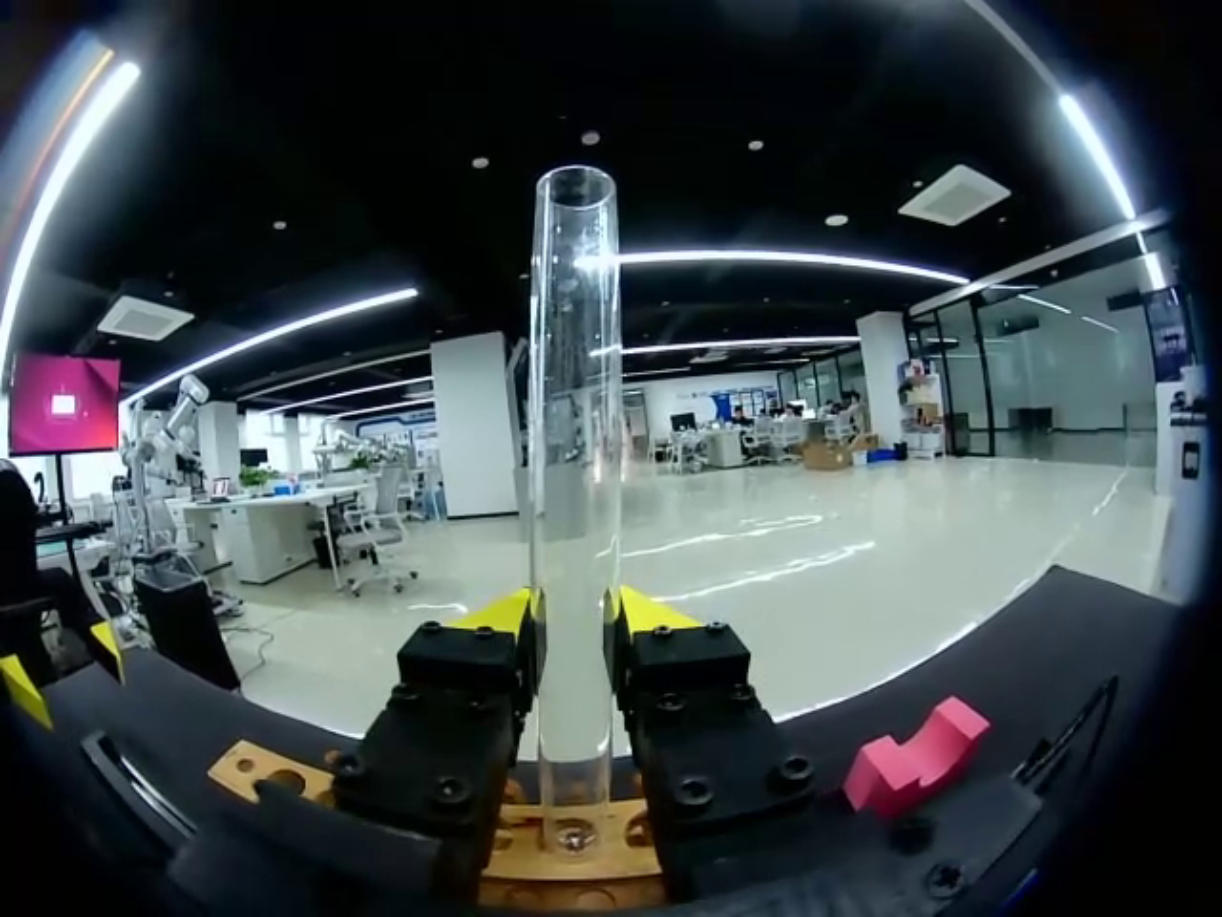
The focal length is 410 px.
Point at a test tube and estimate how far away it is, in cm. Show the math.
Location: (575, 272)
Edges: (529, 511), (619, 511)
Span in pixels = 619 - 529 = 90 px
Physical span ≈ 2.1 cm
Depth = focal length × physical span / span in pixels = 410 × 2.1 / 90 = 9.6 cm
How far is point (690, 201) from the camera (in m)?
2.88
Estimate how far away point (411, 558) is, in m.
3.33
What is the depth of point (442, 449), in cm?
486.1
